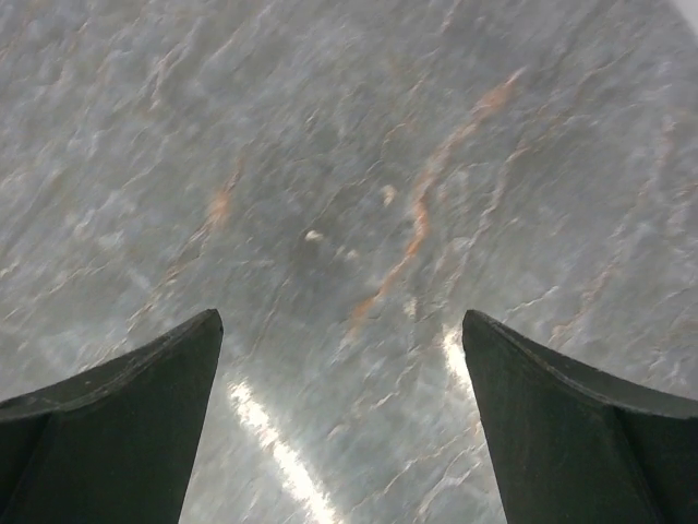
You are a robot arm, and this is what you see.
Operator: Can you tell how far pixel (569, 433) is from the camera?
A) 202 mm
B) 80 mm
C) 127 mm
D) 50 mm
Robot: B
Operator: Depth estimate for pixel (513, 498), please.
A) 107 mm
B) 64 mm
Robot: A
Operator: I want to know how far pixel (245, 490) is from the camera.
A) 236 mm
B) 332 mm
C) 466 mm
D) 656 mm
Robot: A
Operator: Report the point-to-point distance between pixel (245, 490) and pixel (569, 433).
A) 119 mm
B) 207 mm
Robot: B
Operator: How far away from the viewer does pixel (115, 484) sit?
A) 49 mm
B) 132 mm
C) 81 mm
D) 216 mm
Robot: C
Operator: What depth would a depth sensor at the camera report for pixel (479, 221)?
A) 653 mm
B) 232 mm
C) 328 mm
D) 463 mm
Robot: B
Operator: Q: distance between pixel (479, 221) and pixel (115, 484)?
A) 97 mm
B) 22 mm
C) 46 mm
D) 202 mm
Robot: D
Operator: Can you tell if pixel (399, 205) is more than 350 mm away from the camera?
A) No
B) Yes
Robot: A
